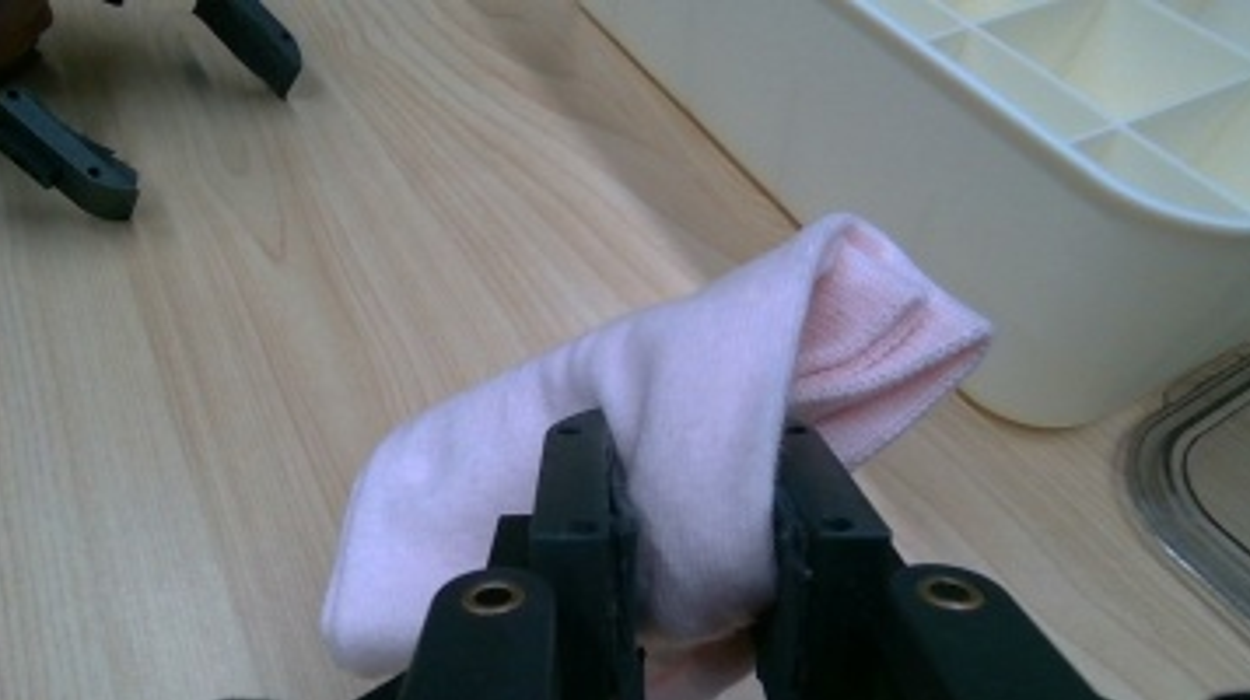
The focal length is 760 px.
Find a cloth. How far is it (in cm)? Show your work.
Pixel: (828, 341)
Endpoints: (587, 337), (748, 671)
Size in pixels = sqrt((748 - 587)**2 + (671 - 337)**2) = 371 px
Actual size ~ 5.0 cm
Depth = focal length * actual size / size in pixels = 760 * 5.0 / 371 = 10.2 cm
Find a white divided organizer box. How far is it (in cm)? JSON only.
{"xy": [992, 131], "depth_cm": 15.9}
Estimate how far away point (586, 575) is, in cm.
7.2
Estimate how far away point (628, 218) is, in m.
0.251
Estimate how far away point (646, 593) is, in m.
0.089
